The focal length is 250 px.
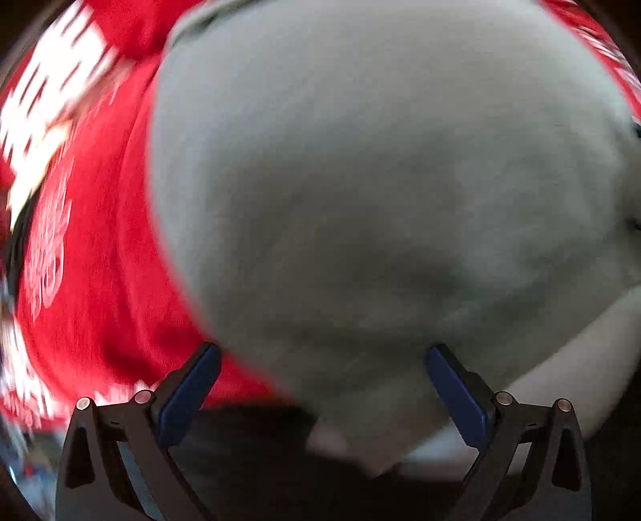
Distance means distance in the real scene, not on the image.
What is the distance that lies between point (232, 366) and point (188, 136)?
0.113m

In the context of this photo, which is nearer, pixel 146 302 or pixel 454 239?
pixel 454 239

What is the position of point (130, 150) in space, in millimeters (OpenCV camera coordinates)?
(-121, -78, 108)

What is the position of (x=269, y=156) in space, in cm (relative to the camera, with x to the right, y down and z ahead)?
(-2.0, -4.6, 8.8)

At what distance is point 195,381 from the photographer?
8.2cm

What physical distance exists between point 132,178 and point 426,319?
0.560 ft

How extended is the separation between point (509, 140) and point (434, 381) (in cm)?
10.8

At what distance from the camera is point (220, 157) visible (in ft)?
0.298

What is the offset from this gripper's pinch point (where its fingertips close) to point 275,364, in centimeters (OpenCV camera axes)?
(-2.0, 0.7, -2.6)

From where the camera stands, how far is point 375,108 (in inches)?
3.03

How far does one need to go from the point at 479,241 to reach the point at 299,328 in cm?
7.9

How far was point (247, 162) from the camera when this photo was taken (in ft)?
0.294

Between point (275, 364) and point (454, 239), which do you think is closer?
point (454, 239)

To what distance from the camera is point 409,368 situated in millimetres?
98

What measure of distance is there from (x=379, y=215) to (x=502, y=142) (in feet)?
0.210

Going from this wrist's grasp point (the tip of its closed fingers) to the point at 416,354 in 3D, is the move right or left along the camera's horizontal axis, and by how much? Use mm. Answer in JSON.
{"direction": "right", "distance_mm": 41}

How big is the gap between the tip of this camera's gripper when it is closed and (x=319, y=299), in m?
0.043

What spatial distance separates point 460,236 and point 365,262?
38mm

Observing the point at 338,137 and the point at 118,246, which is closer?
the point at 338,137

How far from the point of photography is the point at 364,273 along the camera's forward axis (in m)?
0.092

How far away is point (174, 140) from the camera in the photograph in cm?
9.5

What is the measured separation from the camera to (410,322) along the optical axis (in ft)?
0.306

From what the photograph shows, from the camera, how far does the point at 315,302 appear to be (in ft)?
0.314

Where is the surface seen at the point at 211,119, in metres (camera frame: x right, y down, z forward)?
(-0.050, -0.070, 0.089)
